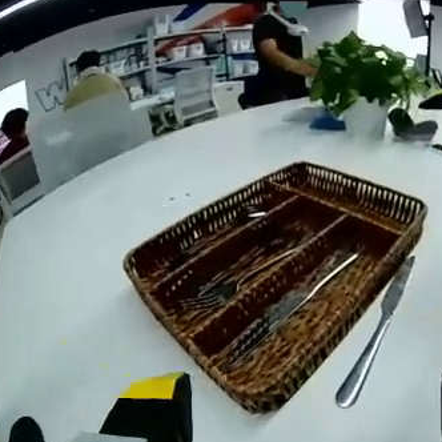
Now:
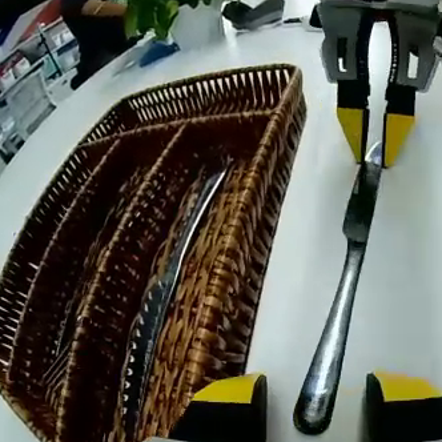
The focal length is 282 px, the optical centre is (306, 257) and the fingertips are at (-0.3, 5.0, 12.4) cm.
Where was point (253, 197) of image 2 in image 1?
[373, 278]
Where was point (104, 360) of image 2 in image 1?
[239, 314]
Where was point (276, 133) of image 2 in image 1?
[398, 247]
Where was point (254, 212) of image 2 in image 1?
[369, 286]
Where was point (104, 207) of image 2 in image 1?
[270, 232]
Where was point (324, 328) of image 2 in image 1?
[361, 355]
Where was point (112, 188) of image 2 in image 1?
[281, 224]
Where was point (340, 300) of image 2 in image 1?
[373, 343]
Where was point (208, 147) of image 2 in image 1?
[353, 233]
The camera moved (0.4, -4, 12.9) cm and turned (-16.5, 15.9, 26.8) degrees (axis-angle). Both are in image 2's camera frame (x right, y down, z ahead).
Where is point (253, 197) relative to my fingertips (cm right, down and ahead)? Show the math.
In image 1: (373, 278)
Lens distortion: too large to triangulate
Estimated depth ≈ 15.0 cm
Right of the camera = (x - centre x) * depth / focal length = (253 - 306) * 15.0 / 282 = -2.8 cm
Down from the camera = (y - centre y) * depth / focal length = (197 - 257) * 15.0 / 282 = -3.2 cm
From the fingertips = (right, down, depth) - fingertips = (-2.8, -3.2, 15.0) - (-0.3, 5.0, 12.4) = (-2.5, -8.2, 2.6) cm
Would closing now pinch that exact spot? no
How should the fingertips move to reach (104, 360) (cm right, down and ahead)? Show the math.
In image 1: (239, 314)
Lens distortion: too large to triangulate
Estimated depth ≈ 13.0 cm
Right of the camera ≈ -12.3 cm
Down from the camera ≈ 6.2 cm
From the fingertips = (right, down, depth) - fingertips = (-12.3, 6.2, 13.0) - (-0.3, 5.0, 12.4) = (-12.0, 1.2, 0.6) cm
Would closing now pinch that exact spot? no
